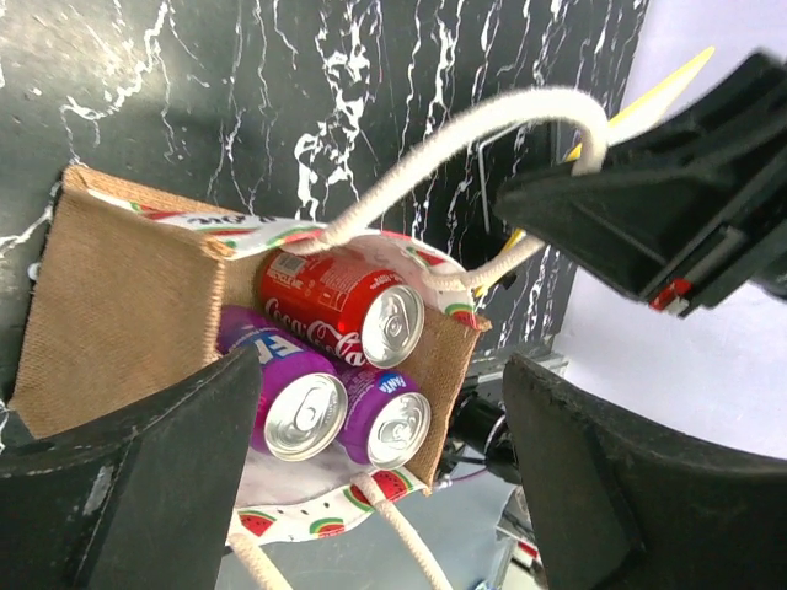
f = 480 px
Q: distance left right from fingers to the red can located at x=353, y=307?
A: 1.7 centimeters left
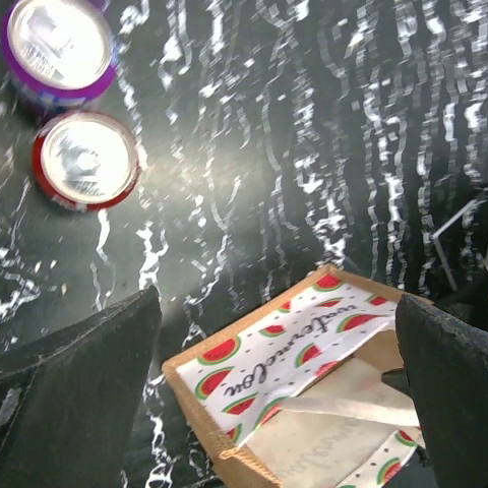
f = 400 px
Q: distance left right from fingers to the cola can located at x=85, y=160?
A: 11.9 centimeters left
